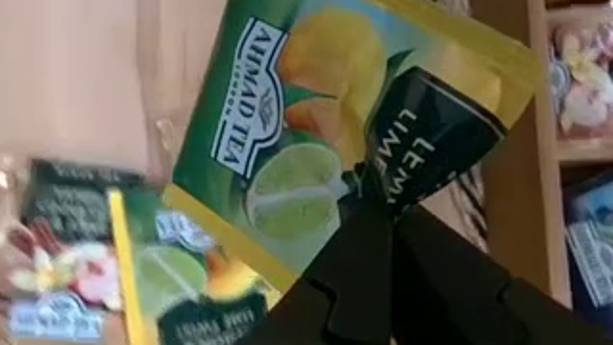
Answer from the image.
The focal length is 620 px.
In the real scene, the yellow lemon-lime sachet at (336, 115) and the spot at (39, 286) are separated by 0.171m, point to point.
The distance from the spot at (589, 248) to the spot at (81, 317) is 0.201m.
Relative to the camera, the spot at (500, 338) sits at a depth of 0.062m.
Of the two, the spot at (81, 317) and the yellow lemon-lime sachet at (336, 115), the farther is the spot at (81, 317).
Comparing how far the spot at (497, 198) and the spot at (271, 144) are from the camera, the farther is the spot at (497, 198).
Seen from the camera, the spot at (520, 64) lies at a depth of 0.097m.
